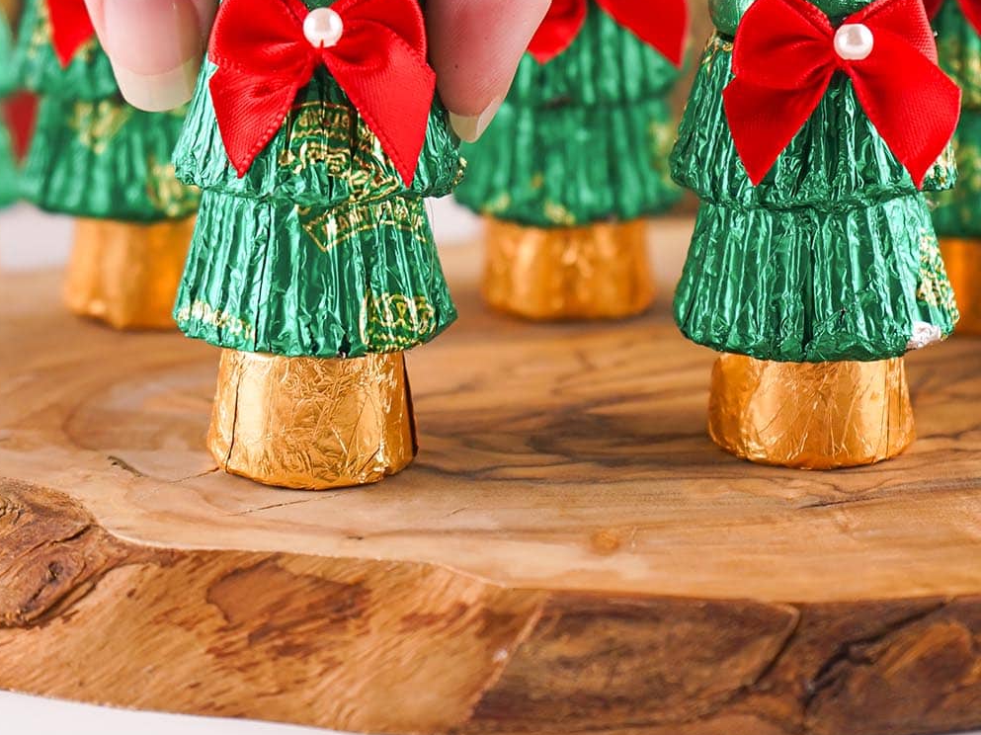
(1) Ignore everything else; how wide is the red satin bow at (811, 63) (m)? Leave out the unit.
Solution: 0.024
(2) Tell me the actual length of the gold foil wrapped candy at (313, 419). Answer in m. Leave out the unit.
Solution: 0.022
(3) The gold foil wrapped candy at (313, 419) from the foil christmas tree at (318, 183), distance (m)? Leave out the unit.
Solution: 0.026
